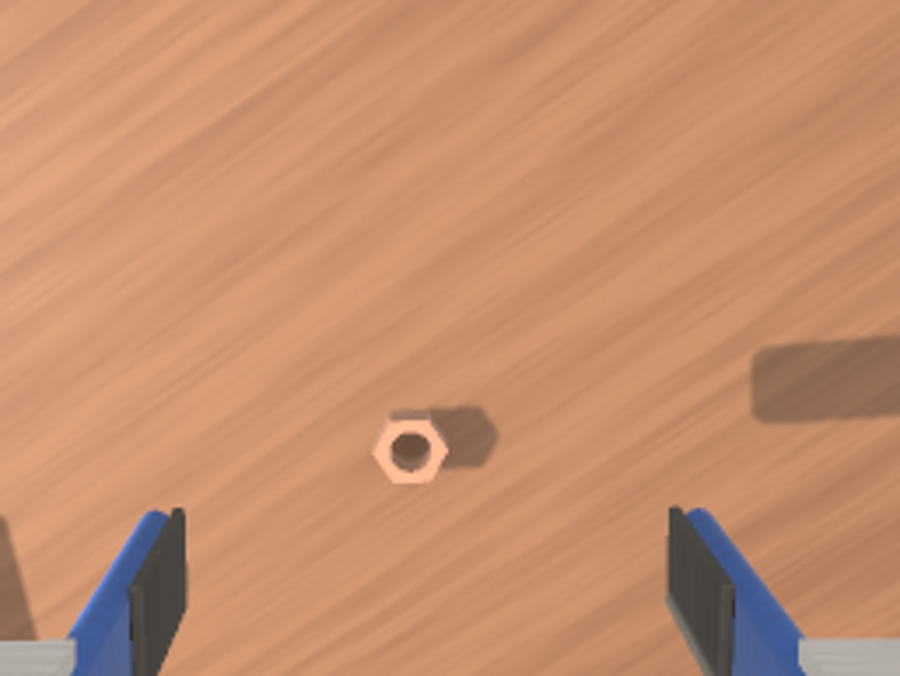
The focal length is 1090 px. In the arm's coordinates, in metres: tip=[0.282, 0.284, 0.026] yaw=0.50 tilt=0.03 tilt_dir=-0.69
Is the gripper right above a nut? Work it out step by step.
Nut: at (425, 460)
Where the gripper would land: (416, 429)
Offset right in the picture: about 0.002 m
Offset up in the picture: about -0.007 m
Picture right, in the arm's axes = (cos(yaw), sin(yaw)) = (cos(0.50), sin(0.50)) = (0.878, 0.479)
Picture up, in the arm's axes = (-sin(yaw), cos(yaw)) = (-0.479, 0.878)
Move = offset right * picture right + offset up * picture up = 0.002 * (0.878, 0.479) + (-0.007) * (-0.479, 0.878) = (0.005, -0.005) m
New position = tip + move = (0.282, 0.284) + (0.005, -0.005) = (0.287, 0.279) m
Distance to move = sqrt(0.005^2 + (-0.005)^2) = 0.007 m
Lined up (within 0.02 m)? 0.007 < 0.02, so yes
